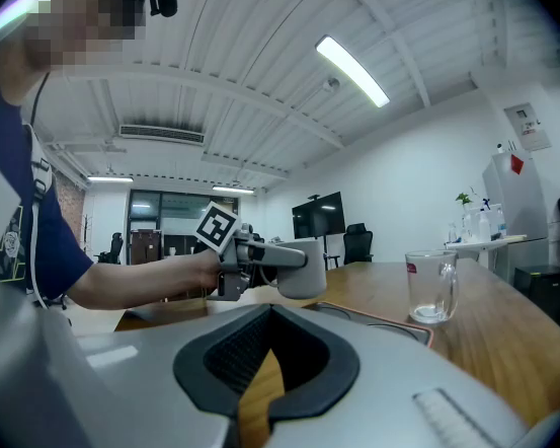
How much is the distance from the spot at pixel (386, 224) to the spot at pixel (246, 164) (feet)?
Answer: About 11 ft.
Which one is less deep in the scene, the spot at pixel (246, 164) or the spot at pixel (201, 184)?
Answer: The spot at pixel (246, 164).
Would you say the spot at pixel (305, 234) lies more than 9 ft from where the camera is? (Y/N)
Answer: Y.
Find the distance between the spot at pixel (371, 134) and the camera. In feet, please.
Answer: About 8 ft.
